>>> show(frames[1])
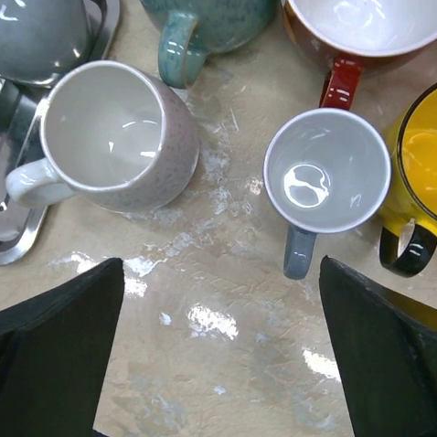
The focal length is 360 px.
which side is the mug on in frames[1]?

left

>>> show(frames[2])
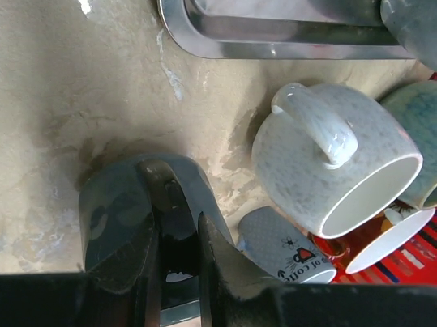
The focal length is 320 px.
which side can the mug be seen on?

right

